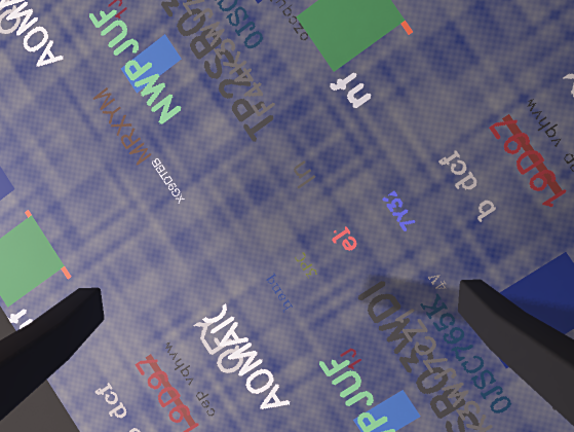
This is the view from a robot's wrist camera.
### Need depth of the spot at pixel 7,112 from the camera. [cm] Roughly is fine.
18

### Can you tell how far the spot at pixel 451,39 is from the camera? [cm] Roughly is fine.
16

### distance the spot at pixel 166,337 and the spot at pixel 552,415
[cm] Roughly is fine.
14

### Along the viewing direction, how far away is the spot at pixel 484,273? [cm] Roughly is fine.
16

